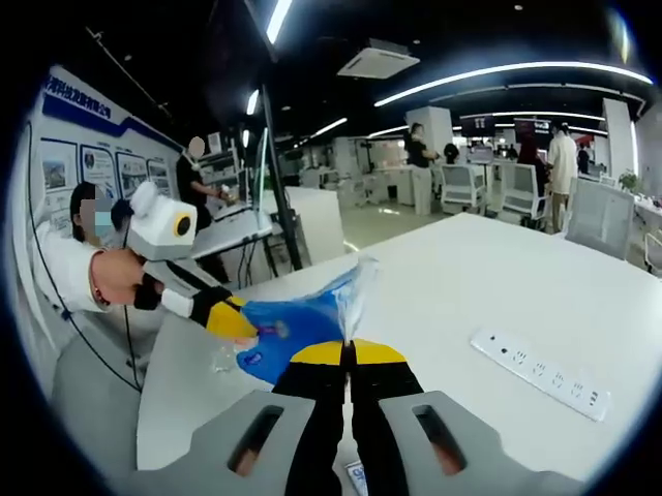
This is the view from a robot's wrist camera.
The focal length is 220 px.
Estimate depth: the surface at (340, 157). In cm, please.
I'd say 496.7 cm.
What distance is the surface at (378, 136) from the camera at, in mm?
It's 5119 mm away.
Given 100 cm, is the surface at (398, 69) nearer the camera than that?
Nope.
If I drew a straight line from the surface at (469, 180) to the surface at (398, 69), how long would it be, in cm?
That's roughly 202.1 cm.
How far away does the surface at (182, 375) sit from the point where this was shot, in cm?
It's about 25.9 cm away.
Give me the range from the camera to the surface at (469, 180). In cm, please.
The surface at (469, 180) sits about 231.3 cm away.
